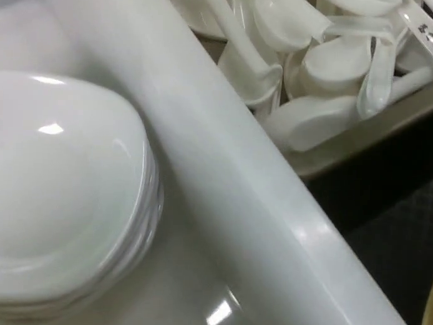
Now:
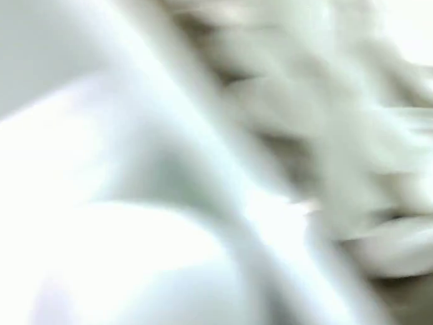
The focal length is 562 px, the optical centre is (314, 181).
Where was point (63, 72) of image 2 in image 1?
out of view
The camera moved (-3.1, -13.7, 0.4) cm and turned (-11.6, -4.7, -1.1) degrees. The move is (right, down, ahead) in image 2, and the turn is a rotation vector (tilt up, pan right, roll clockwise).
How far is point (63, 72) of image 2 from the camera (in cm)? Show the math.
Same point in image 1: out of view, so can't triangulate
Depth ≈ 38.3 cm
